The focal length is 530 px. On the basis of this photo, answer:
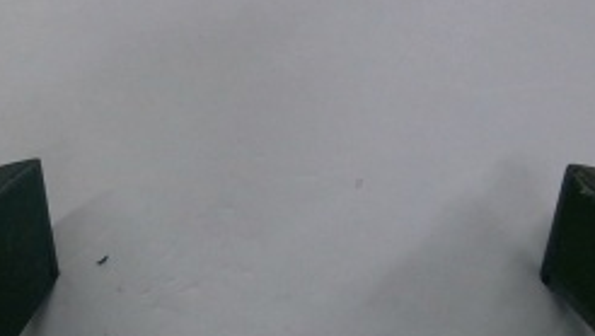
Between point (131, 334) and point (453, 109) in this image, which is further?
point (453, 109)

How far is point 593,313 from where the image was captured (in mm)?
79

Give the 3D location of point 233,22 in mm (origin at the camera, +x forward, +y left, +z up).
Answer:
(122, 15, 33)

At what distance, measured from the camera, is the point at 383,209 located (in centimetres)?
10.4

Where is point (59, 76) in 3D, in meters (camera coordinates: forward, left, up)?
(0.112, 0.052, 0.020)

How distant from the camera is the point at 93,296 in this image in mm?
91

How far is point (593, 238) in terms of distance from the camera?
0.078 metres

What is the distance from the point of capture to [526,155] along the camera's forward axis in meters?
0.112

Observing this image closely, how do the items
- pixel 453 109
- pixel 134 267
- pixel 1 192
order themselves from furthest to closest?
pixel 453 109
pixel 134 267
pixel 1 192

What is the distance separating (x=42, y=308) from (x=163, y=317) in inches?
0.86

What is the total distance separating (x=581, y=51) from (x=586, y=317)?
2.79 inches

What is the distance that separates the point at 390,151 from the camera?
4.32 inches

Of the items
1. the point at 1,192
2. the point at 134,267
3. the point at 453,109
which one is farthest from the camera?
the point at 453,109

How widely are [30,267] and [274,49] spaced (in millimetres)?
69

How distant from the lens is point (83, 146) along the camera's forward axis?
0.105m

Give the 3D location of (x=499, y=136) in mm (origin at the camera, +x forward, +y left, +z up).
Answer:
(114, -42, 6)

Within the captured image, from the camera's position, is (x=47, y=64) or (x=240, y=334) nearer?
(x=240, y=334)

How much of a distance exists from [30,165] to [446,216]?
0.075 m

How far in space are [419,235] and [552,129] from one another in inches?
1.58

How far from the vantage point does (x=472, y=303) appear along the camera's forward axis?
0.096 metres

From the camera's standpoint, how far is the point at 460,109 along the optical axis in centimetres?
11.6

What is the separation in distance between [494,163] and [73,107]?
8.8 centimetres
